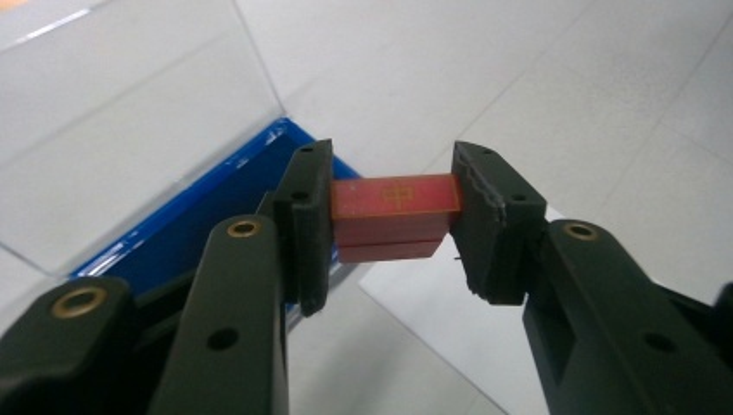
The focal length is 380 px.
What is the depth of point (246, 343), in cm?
5.1
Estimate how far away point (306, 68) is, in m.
0.257
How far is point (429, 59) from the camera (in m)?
0.267
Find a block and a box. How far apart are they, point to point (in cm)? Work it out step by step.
Block: at (395, 210), depth ≈ 9.1 cm
Box: at (185, 211), depth ≈ 18.6 cm
Difference across the image ≈ 9.7 cm
Depth difference = 18.6 - 9.1 = 9.5 cm
Total distance = √(difference across the image² + depth difference²) = √(9.7² + 9.5²) = 13.6 cm
